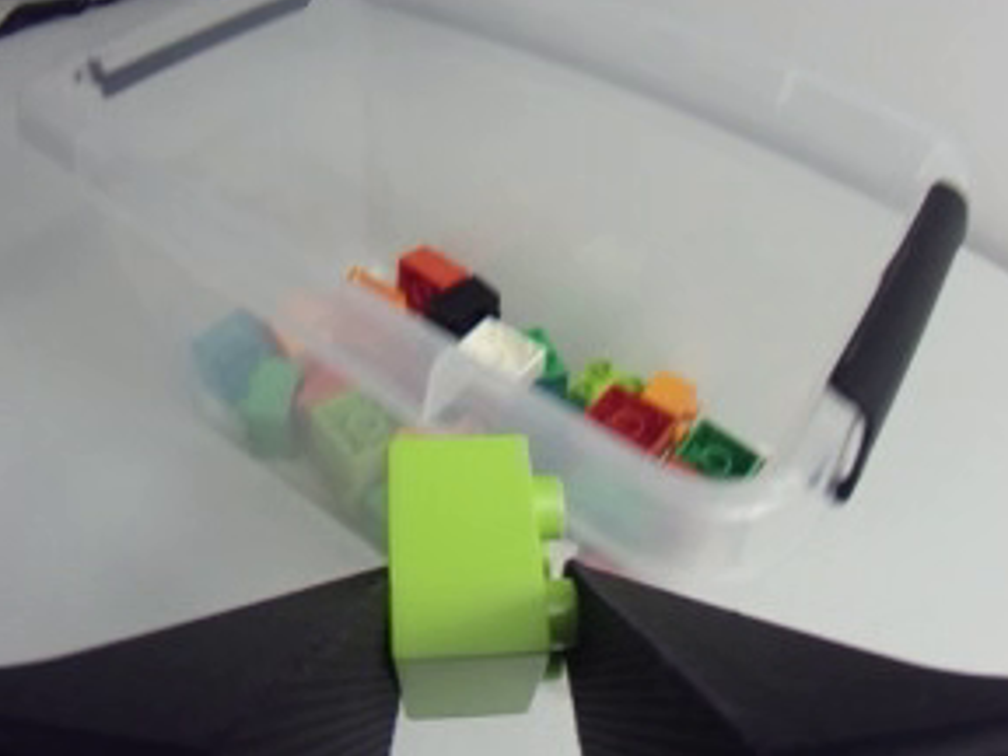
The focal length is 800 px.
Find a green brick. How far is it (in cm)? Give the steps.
Position in the image: (477, 600)
Edge pixels: (390, 577), (547, 577)
Apparent size = 547 - 390 = 157 px
Actual size: about 1.9 cm
Depth = focal length * actual size / apparent size = 800 * 1.9 / 157 = 9.7 cm
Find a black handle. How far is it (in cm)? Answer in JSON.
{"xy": [873, 362], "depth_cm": 14.9}
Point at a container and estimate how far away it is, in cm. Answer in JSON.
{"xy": [705, 215], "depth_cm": 29.3}
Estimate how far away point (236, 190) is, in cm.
33.5
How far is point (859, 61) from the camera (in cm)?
47.2
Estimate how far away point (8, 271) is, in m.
0.430
